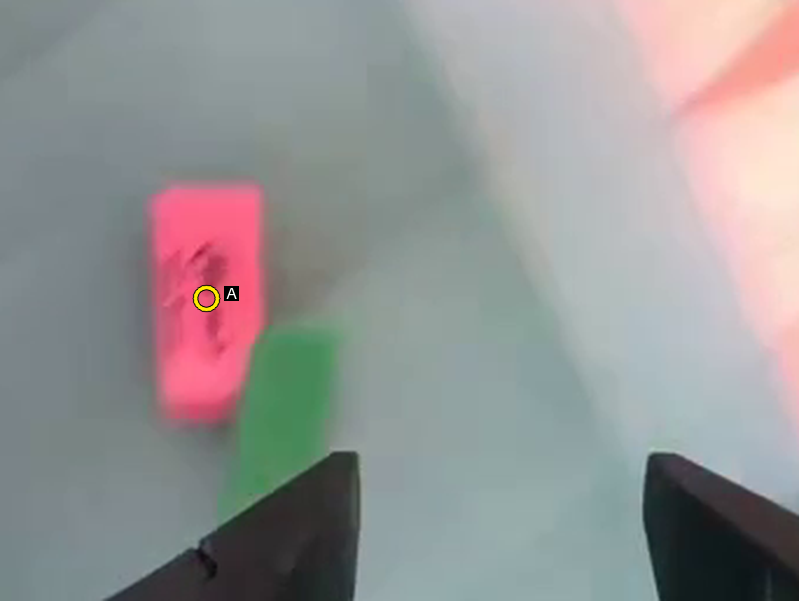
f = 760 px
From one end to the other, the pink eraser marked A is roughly 6 cm.
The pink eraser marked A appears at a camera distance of 17 cm.
